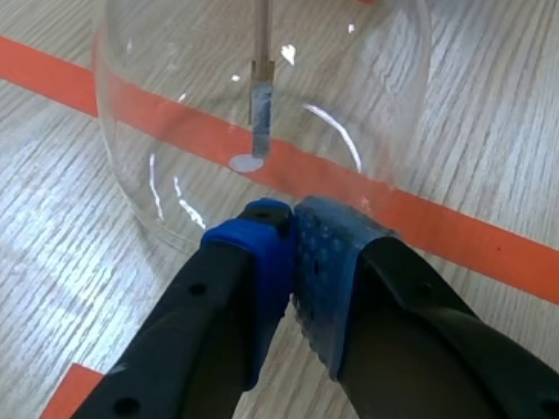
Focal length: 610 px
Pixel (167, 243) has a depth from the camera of 19.3 cm.
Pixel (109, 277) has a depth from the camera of 18.5 cm.
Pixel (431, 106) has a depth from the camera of 23.3 cm.
